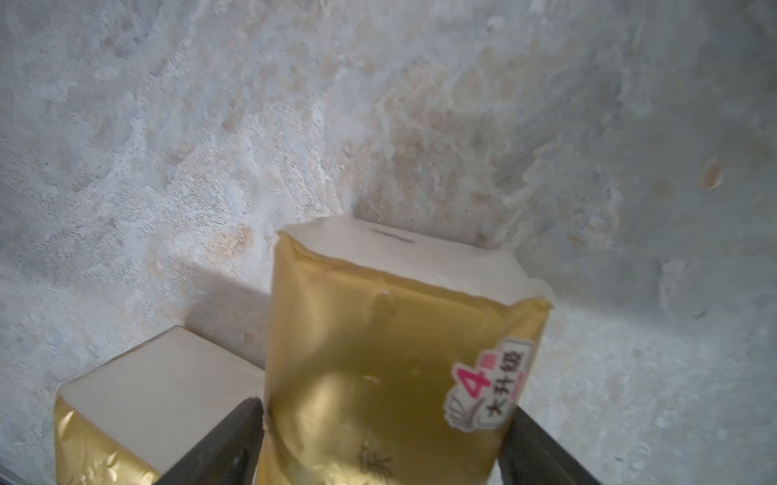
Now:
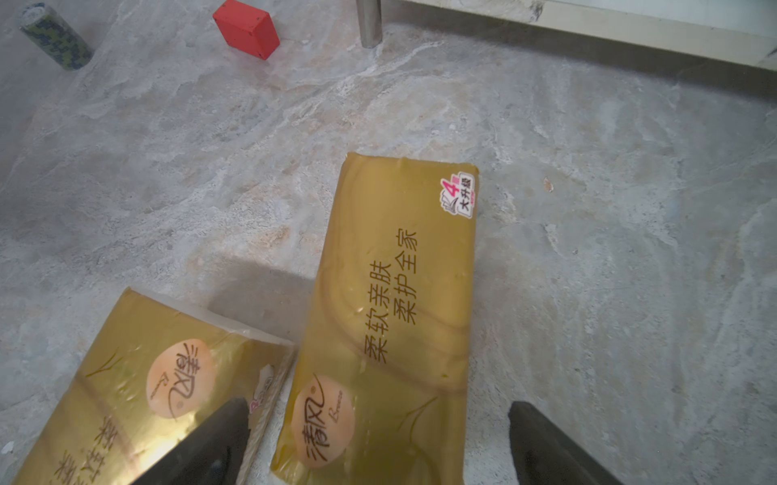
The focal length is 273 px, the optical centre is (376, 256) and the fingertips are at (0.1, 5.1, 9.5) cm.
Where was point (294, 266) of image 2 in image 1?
[265, 284]
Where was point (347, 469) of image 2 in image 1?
out of view
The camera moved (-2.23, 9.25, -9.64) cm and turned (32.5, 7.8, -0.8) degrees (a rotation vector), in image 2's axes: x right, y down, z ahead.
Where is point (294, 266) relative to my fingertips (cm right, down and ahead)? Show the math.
In image 1: (265, 284)
Lens distortion: small
Corrected for the turn = (265, 284) rotated by (-32.5, -7.8, 0.8) degrees = (176, 481)
Shift in y = 481 - 266 = 215 px
Pixels from centre = 481 - 256 = 225 px
Depth = (focal length * move down - pixels from centre * move ahead) / shift = (273 * 9.25 - 225 * (-9.64)) / 215 = (2525.25 - (-2169)) / 215 = 4694.25 / 215 = 21.8 cm
Right of the camera = (x - centre x) * depth / focal length = (294 - 376) * 21.8 / 273 = -6.5 cm
Down from the camera = (y - centre y) * depth / focal length = (266 - 256) * 21.8 / 273 = 0.8 cm
From the fingertips = (right, down, depth) - fingertips = (-6.5, 0.8, 21.8) - (0.1, 5.1, 9.5) = (-6.6, -4.3, 12.3) cm
Is that point where the fingertips would close? no
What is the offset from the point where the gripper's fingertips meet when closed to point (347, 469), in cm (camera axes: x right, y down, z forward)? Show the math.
In image 1: out of view, so can't triangulate
Depth by eye ~ 10.5 cm
Right of the camera ~ -1.1 cm
Down from the camera ~ 7.7 cm
From the fingertips = (right, down, depth) - fingertips = (-1.1, 7.7, 10.5) - (0.1, 5.1, 9.5) = (-1.2, 2.6, 1.0) cm
Is that point where the fingertips would close? no
